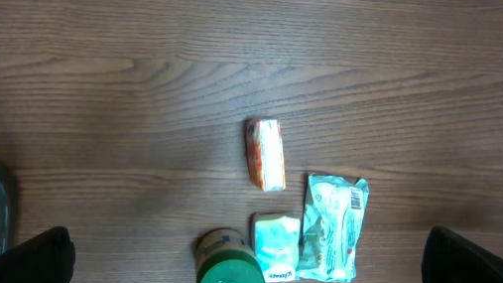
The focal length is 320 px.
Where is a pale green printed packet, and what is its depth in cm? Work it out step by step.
Position in the image: (335, 197)
Edges: (327, 281), (339, 177)
Apparent size = √((339 - 327)² + (281 - 177)²) = 105 px
True size ≈ 11.6 cm
Depth = focal length × true size / apparent size = 320 × 11.6 / 105 = 35.4 cm
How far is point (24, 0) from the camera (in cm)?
34.2
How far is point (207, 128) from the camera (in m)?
0.373
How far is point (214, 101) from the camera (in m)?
0.372
